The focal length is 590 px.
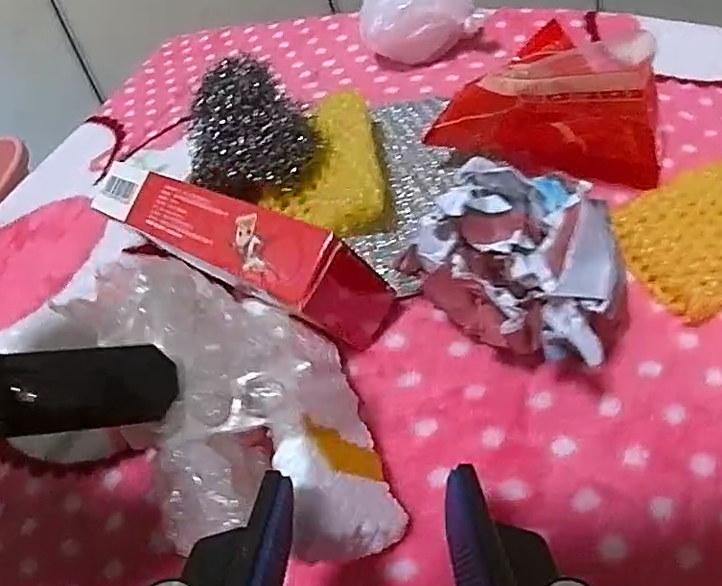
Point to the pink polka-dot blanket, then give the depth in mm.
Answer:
[702, 469], 137 mm

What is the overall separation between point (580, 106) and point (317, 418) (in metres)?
0.138

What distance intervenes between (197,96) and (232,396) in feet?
0.518

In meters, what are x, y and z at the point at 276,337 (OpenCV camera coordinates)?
(-0.021, 0.011, 0.149)

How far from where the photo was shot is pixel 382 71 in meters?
0.331

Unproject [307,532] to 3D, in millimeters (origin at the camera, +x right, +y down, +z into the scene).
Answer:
(-12, 55, 128)

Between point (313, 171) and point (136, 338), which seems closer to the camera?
point (136, 338)

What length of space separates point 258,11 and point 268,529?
0.831 m

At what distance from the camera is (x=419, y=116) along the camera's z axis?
27.3 centimetres

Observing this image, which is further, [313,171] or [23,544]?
[313,171]

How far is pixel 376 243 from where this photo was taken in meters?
0.220

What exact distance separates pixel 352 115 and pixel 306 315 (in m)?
0.114

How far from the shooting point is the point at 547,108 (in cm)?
19.5

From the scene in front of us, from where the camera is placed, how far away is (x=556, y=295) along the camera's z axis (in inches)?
5.53

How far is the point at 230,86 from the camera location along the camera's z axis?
23.6 cm

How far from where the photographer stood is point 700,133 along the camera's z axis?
0.772 feet

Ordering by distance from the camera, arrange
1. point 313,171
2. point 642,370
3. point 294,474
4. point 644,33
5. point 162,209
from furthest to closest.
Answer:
1. point 644,33
2. point 313,171
3. point 162,209
4. point 642,370
5. point 294,474

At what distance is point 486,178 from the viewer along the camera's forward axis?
166mm
